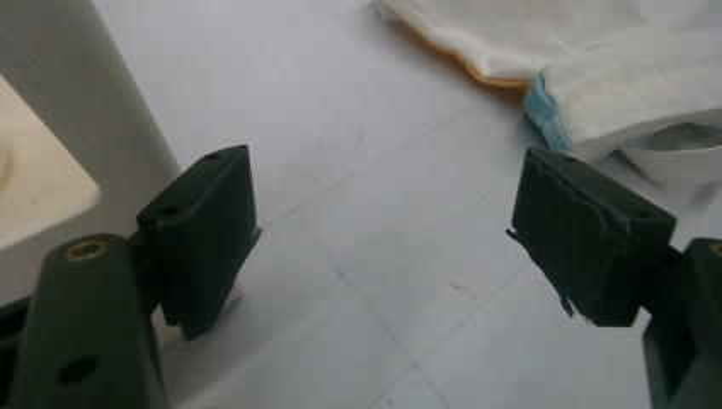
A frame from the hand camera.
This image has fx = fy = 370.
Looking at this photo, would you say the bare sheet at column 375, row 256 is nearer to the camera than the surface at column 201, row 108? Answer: yes
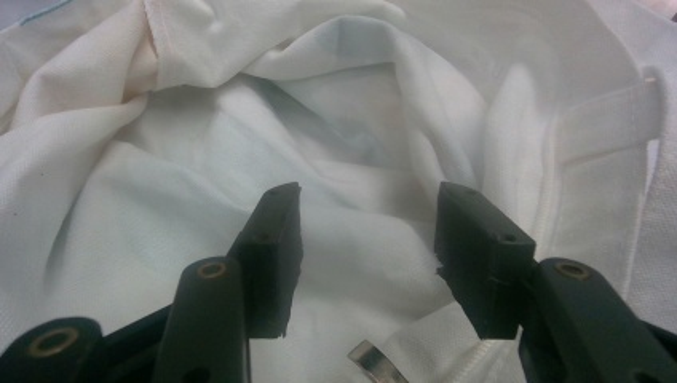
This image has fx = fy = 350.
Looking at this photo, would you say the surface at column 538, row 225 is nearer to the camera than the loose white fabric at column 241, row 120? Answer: yes
